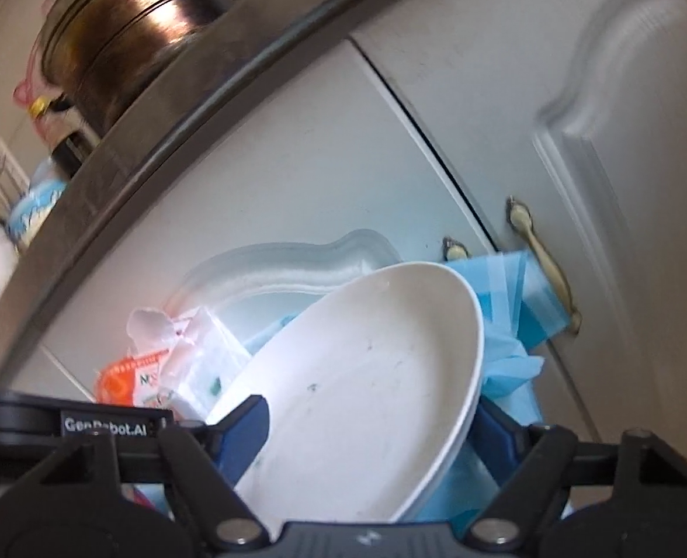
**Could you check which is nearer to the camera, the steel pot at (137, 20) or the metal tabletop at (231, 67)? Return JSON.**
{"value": "metal tabletop"}

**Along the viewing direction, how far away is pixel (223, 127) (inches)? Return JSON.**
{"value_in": 10.4}

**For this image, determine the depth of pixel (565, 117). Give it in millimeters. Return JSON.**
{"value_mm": 246}

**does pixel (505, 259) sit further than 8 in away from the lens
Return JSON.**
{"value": true}

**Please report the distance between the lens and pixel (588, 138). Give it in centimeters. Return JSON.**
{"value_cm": 25.0}

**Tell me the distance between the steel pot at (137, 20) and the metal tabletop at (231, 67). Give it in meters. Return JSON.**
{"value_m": 0.266}

